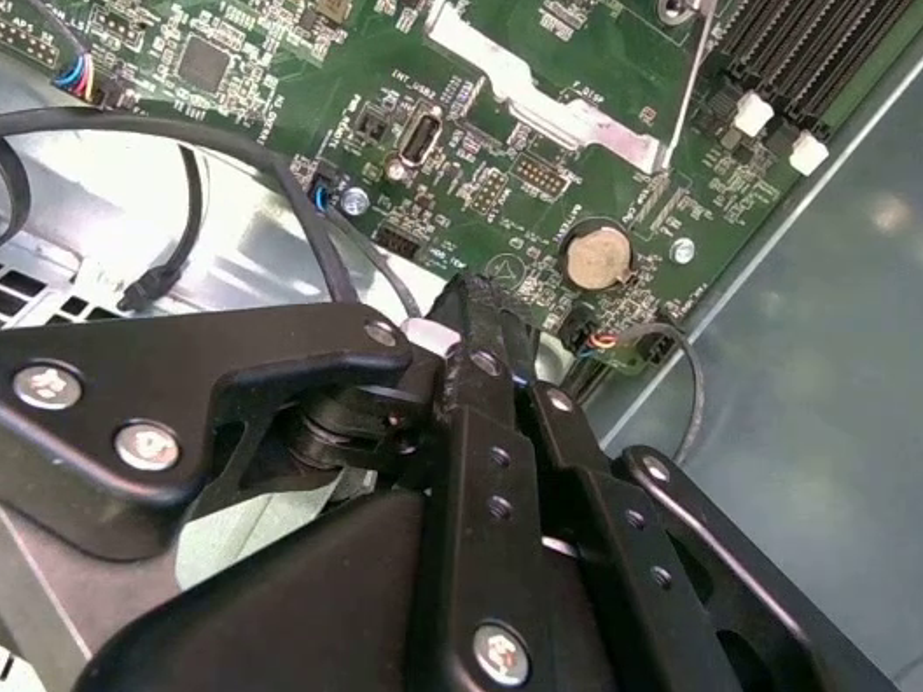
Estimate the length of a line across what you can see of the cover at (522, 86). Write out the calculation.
Real size ~ 7.4 cm
Opposite edges: (432, 27), (651, 171)
Size in pixels = sqrt((651 - 432)**2 + (171 - 27)**2) = 262 px
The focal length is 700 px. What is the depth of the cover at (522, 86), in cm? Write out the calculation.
Distance from the camera = focal length * real size / size in pixels = 700 * 7.4 / 262 = 19.8 cm
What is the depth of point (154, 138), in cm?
20.3
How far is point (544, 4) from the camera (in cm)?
17.8
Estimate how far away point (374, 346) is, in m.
0.114
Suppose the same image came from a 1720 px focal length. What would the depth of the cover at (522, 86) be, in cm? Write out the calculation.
Distance from the camera = focal length * real size / size in pixels = 1720 * 7.4 / 262 = 48.6 cm
